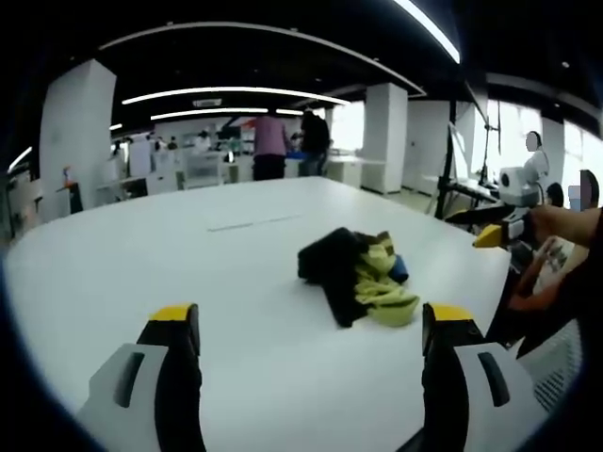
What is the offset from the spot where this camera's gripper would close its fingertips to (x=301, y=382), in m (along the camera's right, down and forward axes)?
(-0.006, 0.122, 0.037)

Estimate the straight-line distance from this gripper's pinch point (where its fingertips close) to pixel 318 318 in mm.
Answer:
157

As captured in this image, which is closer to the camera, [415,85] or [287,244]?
[287,244]

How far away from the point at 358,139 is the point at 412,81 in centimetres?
219.0

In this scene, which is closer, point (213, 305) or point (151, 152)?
point (213, 305)

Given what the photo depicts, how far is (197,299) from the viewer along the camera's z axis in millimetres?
260

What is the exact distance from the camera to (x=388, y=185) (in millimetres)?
4247

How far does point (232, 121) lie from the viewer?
5218 mm

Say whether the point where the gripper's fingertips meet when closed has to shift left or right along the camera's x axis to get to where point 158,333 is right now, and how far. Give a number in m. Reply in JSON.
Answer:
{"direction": "left", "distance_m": 0.069}

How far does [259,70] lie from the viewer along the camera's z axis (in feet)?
10.998

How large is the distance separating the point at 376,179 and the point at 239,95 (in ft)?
14.938

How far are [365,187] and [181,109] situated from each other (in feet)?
18.410

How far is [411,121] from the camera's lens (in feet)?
13.820

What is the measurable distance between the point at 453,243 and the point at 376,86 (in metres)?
4.668

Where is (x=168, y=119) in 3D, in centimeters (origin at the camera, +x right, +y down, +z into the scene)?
(-434.6, -311.8, 436.3)

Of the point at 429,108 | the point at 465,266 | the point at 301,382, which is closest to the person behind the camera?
the point at 301,382

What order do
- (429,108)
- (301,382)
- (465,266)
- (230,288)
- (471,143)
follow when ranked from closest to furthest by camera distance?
(301,382) → (230,288) → (465,266) → (471,143) → (429,108)

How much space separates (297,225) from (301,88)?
216.93 inches

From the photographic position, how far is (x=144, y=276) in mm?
279

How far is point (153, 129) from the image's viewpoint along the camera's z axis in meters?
4.228

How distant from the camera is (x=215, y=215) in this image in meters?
0.602

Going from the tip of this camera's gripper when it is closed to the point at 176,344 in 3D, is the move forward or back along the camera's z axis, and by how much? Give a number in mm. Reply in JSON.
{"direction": "back", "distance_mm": 64}

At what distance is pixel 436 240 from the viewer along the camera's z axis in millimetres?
482

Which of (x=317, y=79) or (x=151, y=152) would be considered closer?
(x=151, y=152)

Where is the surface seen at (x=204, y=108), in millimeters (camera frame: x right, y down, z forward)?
(-3187, -3399, 4738)

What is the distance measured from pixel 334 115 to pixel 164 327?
6.376 metres

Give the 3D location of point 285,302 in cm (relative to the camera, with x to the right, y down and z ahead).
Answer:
(-3.8, 12.3, 28.2)
